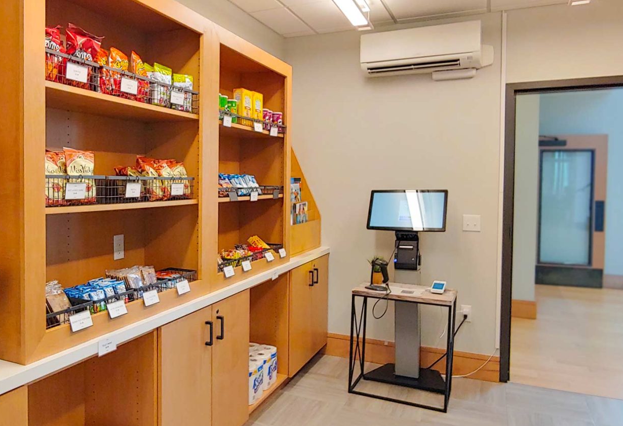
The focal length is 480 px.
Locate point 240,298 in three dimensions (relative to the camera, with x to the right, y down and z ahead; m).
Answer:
(-0.40, 0.48, 2.72)

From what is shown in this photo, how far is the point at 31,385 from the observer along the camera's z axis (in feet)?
6.79

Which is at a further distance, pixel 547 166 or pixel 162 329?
pixel 547 166

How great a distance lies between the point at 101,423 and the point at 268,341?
56.1 inches

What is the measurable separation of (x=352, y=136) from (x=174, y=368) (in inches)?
103

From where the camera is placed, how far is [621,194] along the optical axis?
7340mm

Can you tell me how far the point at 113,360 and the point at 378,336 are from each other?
257 cm

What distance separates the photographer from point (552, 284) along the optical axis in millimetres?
7691

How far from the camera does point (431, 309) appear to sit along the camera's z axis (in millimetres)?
4023

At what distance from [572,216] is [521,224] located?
2749 millimetres

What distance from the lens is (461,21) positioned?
149 inches

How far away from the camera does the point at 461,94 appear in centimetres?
386

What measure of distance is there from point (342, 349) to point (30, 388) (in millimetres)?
2755

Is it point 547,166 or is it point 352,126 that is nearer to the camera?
point 352,126

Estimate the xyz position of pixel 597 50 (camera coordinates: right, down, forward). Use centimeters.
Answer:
(203, -117, 354)

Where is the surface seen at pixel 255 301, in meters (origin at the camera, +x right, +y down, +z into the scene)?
(-0.41, 0.63, 3.48)

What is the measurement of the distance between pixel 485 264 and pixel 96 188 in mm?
3035

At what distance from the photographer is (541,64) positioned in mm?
3657

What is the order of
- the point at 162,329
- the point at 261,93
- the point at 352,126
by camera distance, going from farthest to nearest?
the point at 352,126 > the point at 261,93 > the point at 162,329

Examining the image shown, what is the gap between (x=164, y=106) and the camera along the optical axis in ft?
7.09

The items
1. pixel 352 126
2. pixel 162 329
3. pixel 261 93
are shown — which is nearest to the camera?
pixel 162 329

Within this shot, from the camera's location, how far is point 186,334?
2225mm
